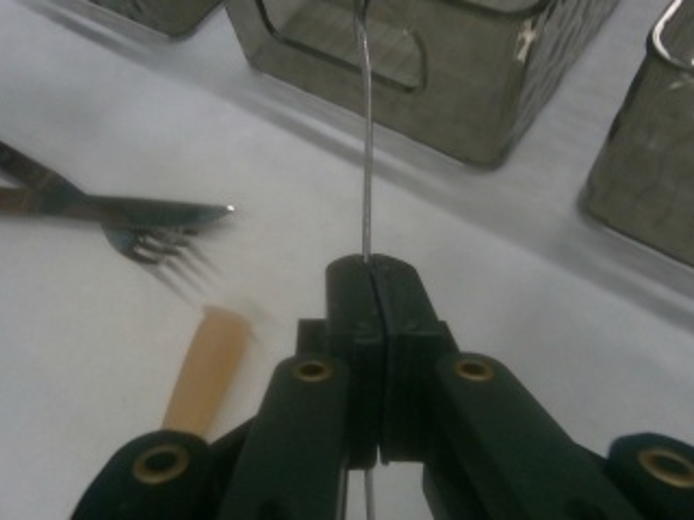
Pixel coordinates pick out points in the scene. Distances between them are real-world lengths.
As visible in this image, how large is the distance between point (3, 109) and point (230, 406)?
0.239 m

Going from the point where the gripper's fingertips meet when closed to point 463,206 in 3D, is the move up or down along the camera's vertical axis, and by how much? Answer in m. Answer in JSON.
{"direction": "up", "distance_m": 0.029}

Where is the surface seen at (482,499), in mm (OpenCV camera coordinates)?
(15, 27, 54)

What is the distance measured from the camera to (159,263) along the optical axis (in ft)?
0.681

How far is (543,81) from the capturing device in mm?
189

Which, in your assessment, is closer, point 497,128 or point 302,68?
point 497,128

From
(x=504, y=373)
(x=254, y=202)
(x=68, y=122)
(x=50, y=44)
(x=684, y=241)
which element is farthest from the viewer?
(x=50, y=44)

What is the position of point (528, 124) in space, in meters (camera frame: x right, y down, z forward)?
(0.078, -0.058, 0.207)

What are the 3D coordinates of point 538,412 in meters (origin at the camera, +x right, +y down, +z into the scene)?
(0.025, 0.020, 0.061)

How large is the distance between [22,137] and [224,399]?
20.3 centimetres

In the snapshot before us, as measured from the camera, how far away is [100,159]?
24.2cm

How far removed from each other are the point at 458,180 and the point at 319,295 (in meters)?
0.078

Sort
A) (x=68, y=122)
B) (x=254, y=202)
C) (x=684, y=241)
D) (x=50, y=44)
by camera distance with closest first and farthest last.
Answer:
(x=684, y=241)
(x=254, y=202)
(x=68, y=122)
(x=50, y=44)

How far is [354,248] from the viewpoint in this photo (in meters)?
0.199

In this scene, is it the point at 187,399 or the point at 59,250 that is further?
the point at 59,250

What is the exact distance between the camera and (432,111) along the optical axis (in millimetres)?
192

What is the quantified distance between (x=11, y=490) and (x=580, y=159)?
262mm

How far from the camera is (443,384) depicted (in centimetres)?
6.8

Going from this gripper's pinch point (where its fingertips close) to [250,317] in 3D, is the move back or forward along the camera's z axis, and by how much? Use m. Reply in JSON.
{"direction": "forward", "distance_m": 0.078}

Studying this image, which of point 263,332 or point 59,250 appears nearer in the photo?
point 263,332

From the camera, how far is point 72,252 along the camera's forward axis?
21.7cm

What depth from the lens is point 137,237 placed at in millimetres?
214

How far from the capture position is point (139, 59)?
27.4cm

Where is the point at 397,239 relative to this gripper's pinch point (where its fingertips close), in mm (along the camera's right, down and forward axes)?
(17, -15, 85)

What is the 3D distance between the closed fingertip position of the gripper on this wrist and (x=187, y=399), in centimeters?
9.3

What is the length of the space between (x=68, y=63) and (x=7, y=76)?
0.042 meters

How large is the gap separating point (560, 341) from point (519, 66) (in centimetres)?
9.6
